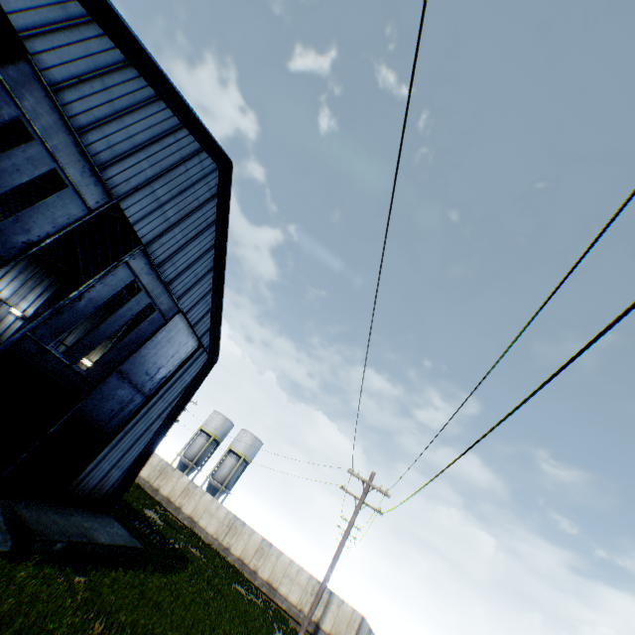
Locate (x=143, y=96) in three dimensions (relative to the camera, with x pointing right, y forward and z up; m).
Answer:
(-6.70, 12.22, 8.50)

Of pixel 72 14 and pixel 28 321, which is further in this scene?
pixel 28 321

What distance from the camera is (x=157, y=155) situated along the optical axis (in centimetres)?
1359

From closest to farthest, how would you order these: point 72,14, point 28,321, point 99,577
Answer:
1. point 72,14
2. point 99,577
3. point 28,321

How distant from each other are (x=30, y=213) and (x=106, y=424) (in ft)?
37.0

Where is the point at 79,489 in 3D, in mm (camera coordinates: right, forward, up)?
(-12782, 17078, -9260)

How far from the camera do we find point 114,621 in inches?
442

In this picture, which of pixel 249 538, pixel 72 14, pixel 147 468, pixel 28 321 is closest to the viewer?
pixel 72 14

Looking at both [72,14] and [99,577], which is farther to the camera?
[99,577]

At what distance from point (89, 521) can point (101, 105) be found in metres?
19.2

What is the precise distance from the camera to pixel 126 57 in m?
11.2

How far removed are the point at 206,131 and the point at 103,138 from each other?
4.67 metres

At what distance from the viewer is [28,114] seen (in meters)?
9.53

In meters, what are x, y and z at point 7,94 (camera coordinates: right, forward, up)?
(-8.80, 9.01, 6.32)

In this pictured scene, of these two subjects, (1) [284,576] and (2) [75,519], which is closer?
(2) [75,519]

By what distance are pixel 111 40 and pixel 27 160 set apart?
4.94 meters

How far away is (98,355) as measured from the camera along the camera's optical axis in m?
24.7

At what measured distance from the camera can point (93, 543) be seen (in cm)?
1459

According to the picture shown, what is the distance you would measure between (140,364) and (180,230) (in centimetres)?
757

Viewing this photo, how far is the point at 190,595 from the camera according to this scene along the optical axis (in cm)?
1773

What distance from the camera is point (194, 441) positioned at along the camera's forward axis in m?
47.4

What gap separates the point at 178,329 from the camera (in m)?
18.8

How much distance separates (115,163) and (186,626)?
20224 millimetres
